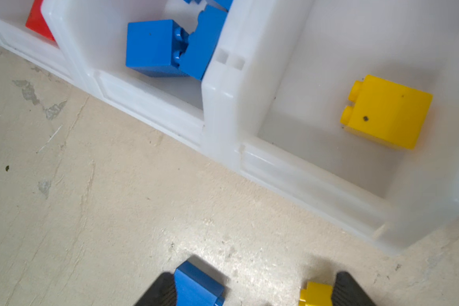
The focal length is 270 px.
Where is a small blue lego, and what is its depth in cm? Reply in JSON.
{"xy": [199, 291], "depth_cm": 20.1}
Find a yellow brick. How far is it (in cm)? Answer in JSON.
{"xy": [386, 115], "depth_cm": 15.7}
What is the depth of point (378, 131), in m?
0.158
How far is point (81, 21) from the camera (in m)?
0.172
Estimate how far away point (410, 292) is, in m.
0.181
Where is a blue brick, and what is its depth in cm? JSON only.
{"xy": [202, 41], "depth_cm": 18.9}
